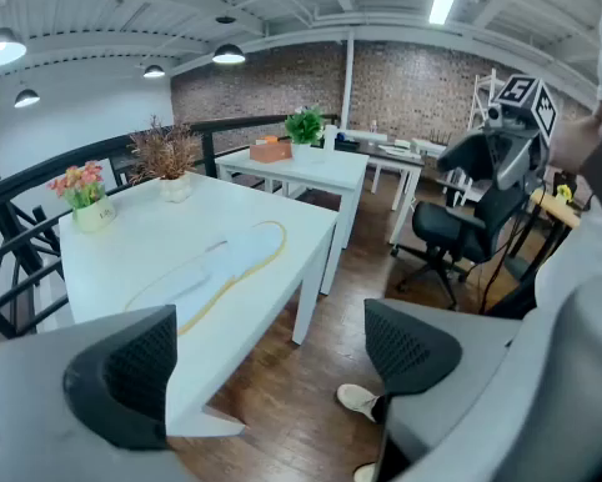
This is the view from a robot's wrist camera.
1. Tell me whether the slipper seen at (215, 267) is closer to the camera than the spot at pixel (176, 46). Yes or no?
Yes.
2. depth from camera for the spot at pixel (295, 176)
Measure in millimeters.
883 mm.
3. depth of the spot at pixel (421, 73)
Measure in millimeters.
2918 mm.
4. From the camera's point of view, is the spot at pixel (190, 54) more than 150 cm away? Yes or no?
Yes.
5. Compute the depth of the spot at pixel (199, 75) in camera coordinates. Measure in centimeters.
385.2 cm.
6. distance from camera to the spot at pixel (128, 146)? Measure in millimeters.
538 mm.
